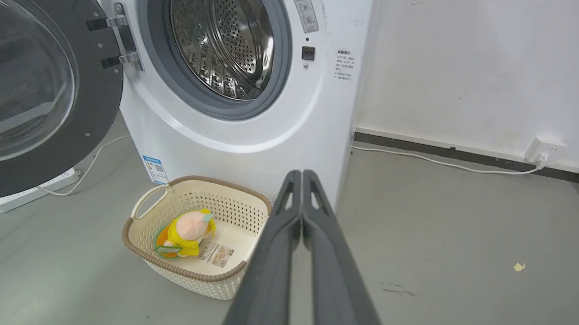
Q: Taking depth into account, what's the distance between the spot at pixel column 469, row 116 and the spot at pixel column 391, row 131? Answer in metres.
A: Approximately 0.279 metres.
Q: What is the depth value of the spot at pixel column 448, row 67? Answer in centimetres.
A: 81.0 centimetres from the camera.
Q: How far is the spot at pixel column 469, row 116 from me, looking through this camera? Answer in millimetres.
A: About 872 millimetres.
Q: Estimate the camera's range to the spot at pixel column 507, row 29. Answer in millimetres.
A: The spot at pixel column 507, row 29 sits about 692 millimetres away.
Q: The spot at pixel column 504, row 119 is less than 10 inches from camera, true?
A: nope
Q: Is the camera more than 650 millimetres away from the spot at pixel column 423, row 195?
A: yep
